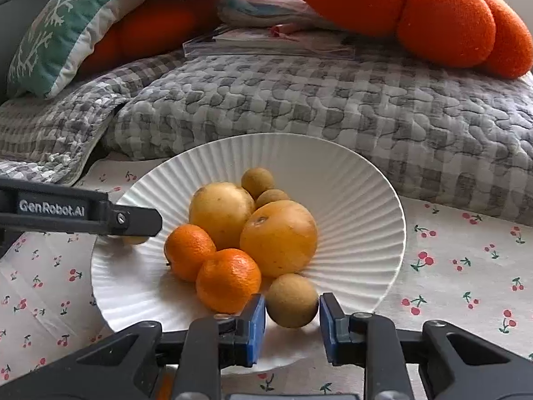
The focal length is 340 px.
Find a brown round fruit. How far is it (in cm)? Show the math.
Location: (292, 299)
Edges: (292, 274), (292, 327)
Size in pixels = 327 - 274 = 53 px
Real size ≈ 2.3 cm
Distance from the camera = focal length × real size / size in pixels = 340 × 2.3 / 53 = 14.8 cm
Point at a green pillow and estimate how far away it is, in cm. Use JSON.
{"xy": [82, 11], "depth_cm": 35.8}
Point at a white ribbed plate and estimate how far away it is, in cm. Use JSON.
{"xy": [356, 208], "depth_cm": 23.1}
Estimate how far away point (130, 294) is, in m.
0.193
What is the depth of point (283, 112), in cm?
30.1
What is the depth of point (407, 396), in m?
0.058
